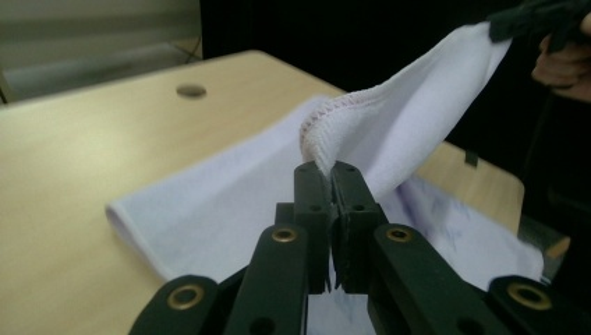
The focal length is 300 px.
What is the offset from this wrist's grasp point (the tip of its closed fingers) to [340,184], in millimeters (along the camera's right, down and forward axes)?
(4, -2, -22)

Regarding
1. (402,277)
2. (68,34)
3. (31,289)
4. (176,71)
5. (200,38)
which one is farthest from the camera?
(200,38)

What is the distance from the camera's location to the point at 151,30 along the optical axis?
163.6cm

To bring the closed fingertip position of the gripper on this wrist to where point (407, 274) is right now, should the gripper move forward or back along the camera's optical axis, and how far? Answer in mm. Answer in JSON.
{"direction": "back", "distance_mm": 55}

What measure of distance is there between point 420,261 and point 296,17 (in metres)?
1.472

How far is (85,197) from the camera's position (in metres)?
0.310

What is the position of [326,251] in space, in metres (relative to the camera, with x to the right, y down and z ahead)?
(0.008, 0.022, 0.079)

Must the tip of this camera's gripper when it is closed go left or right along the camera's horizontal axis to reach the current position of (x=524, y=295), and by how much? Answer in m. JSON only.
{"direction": "right", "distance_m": 0.035}

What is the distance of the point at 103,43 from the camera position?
1462 mm

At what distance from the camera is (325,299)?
0.276 metres

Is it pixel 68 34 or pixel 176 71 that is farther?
pixel 68 34

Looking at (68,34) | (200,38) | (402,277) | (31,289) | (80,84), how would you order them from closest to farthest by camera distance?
(402,277) → (31,289) → (68,34) → (80,84) → (200,38)

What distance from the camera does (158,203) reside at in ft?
1.056

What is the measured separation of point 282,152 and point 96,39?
1.477 metres

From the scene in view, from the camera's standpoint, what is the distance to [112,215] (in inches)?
11.77

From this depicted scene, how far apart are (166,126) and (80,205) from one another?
0.162 metres

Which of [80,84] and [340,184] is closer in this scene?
[340,184]

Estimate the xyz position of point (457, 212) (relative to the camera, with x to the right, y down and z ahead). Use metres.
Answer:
(0.213, 0.059, 0.396)

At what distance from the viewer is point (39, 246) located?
0.263 meters

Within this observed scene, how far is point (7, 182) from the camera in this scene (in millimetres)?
306

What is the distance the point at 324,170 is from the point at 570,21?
0.340m

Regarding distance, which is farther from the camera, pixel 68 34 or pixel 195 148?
pixel 68 34

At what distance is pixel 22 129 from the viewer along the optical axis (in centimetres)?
36.7

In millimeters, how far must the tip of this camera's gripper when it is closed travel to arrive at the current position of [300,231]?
42

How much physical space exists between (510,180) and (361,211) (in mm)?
534

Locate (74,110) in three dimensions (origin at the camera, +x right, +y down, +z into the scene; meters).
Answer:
(-0.305, -0.078, 0.414)

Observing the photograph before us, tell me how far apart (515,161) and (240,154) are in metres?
1.096
